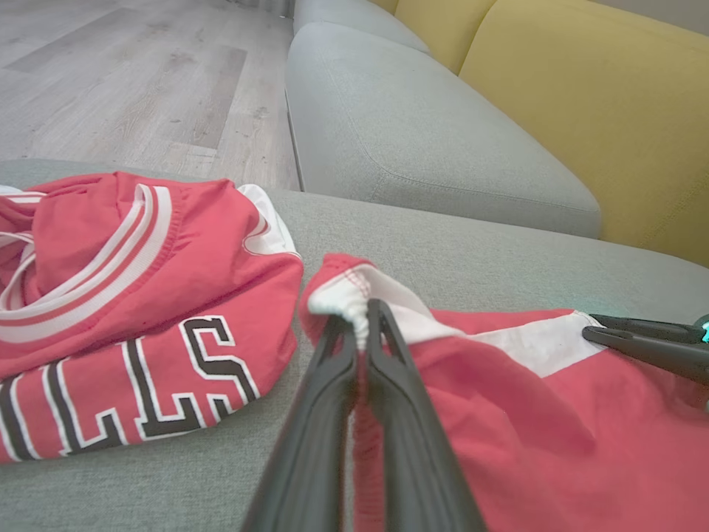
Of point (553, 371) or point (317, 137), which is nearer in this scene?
point (553, 371)

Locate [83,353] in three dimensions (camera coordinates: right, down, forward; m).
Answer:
(-0.126, 0.040, 0.163)

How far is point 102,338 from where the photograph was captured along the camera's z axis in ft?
0.54

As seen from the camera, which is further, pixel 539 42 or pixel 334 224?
pixel 539 42

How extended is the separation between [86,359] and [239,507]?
0.10m

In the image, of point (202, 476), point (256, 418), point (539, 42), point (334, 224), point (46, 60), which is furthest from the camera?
point (46, 60)

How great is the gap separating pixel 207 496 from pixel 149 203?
0.520ft

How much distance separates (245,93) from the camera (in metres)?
1.57

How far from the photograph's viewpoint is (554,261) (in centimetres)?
40.1

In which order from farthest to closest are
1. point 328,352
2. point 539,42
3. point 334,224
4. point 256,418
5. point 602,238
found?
point 539,42, point 602,238, point 334,224, point 256,418, point 328,352

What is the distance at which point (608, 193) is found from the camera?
0.79m

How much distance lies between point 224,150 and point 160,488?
1.15 meters

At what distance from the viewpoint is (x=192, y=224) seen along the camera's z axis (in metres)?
0.22

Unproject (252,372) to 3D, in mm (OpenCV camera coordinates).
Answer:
(-51, 53, 178)

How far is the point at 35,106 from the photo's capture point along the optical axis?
1044mm

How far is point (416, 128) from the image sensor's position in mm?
674

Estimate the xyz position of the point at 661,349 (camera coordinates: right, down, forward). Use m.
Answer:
(0.220, 0.060, 0.246)

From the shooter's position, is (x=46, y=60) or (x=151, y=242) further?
(x=46, y=60)

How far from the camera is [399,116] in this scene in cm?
70.1

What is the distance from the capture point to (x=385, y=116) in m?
0.69

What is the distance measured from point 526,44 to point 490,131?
0.60 m

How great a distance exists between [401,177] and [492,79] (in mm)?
967

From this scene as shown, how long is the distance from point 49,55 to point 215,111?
2.183 ft
